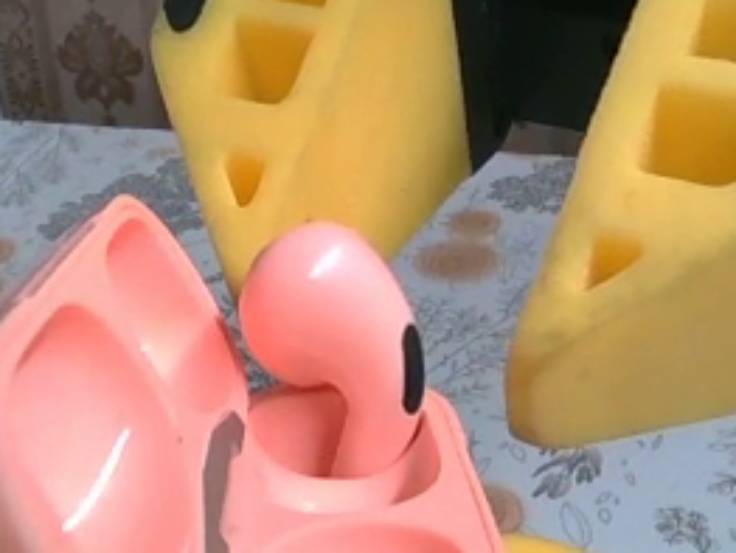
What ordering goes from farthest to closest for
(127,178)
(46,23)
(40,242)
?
1. (46,23)
2. (127,178)
3. (40,242)

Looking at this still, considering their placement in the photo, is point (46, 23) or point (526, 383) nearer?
point (526, 383)

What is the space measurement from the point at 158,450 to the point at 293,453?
0.023m

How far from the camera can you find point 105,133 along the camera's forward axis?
0.701 m

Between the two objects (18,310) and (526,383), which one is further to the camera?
(526,383)

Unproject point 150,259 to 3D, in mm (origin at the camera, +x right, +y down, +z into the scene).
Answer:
(-20, -2, 99)

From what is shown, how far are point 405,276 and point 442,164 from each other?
0.364 metres

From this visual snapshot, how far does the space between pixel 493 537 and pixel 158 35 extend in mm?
73

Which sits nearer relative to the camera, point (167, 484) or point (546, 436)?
point (167, 484)

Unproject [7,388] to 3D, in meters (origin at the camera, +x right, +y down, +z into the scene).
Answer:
(-0.021, 0.006, 0.064)

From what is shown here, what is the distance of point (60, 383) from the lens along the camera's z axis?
73mm

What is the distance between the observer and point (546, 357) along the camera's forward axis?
100 millimetres

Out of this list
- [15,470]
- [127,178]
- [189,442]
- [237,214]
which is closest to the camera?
[15,470]

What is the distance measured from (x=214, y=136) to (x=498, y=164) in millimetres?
519

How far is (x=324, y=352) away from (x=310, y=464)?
0.011 m

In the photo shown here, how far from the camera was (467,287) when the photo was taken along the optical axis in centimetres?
50.7

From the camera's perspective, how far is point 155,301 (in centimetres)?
9.8

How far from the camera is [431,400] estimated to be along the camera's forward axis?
0.336 feet

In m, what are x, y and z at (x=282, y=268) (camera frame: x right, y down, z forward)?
(-0.008, -0.001, 0.097)

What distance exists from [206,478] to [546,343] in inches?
1.32

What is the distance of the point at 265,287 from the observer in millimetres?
97

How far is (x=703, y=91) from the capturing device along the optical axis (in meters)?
0.103

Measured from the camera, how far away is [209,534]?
0.079 metres
